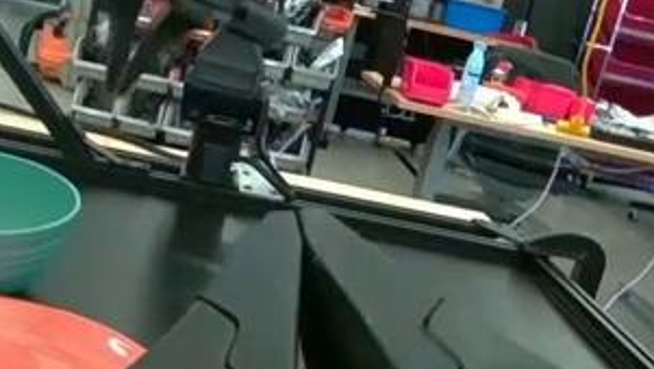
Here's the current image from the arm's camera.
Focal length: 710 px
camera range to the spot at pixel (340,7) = 196 cm
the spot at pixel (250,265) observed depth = 8 cm
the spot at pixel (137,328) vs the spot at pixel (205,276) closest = The spot at pixel (137,328)
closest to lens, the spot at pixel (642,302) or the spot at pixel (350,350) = The spot at pixel (350,350)
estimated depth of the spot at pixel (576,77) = 274 cm
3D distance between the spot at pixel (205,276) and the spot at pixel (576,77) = 246 cm
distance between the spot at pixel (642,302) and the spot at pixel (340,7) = 175 cm
